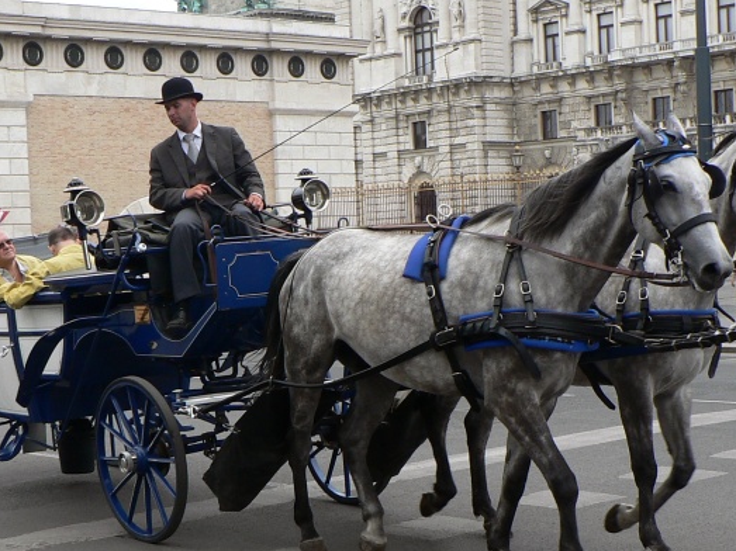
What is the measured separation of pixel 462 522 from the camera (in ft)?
25.5

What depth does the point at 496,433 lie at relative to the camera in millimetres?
11237

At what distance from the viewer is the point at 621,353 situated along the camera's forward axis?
6.45 metres

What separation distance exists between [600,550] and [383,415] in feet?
4.44

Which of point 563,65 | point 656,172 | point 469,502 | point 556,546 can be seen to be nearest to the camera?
point 656,172

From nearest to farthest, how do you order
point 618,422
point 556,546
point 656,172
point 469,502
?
point 656,172, point 556,546, point 469,502, point 618,422

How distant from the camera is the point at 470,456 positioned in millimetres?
7265

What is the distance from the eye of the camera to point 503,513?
634 centimetres

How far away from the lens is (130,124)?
36.0 m

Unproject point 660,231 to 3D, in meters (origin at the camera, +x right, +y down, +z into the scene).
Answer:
(1.24, -0.19, 5.77)

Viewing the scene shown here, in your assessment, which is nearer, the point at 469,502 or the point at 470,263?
the point at 470,263

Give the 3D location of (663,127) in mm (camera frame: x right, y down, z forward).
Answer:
(1305, -655, 6044)

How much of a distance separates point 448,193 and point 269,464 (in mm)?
37815

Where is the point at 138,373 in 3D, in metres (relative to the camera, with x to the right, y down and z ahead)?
(-1.40, 0.60, 8.35)

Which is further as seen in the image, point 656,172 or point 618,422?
point 618,422

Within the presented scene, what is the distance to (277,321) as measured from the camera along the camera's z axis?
761cm

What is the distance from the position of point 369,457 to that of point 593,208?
2.37 m

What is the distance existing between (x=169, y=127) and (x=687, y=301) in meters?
31.1

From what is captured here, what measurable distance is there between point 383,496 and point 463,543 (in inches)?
57.8

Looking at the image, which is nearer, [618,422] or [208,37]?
[618,422]

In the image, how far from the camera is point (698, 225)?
18.5 ft

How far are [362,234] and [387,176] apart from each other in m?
72.1

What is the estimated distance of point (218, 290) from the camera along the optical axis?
24.9 feet
